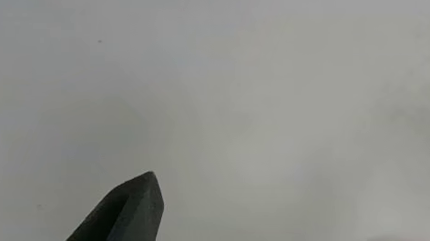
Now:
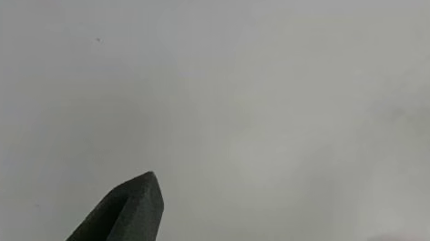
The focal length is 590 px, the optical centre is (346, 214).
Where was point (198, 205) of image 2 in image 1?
[198, 206]
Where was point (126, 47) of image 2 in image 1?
[127, 49]
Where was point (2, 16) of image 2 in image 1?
[4, 18]
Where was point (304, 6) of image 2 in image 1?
[305, 8]
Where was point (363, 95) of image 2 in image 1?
[363, 96]
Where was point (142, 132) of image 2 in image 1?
[143, 133]
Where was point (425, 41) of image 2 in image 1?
[425, 42]
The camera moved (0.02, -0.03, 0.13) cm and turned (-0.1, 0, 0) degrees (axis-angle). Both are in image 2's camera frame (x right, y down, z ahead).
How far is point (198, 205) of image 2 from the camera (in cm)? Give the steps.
Same point in image 1: (198, 206)
Lens distortion: small
Corrected for the turn = (198, 206) rotated by (0.1, 0, 0) degrees = (198, 205)
Shift in x = 198 − 198 = 0 px, too small to triangulate
Depth ≈ 29.5 cm
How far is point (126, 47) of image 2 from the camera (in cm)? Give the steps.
Same point in image 1: (127, 49)
Lens distortion: small
Corrected for the turn = (127, 49) rotated by (0.1, 0, 0) degrees = (127, 48)
Shift in x = 127 − 126 = 1 px, too small to triangulate
Depth ≈ 30.3 cm
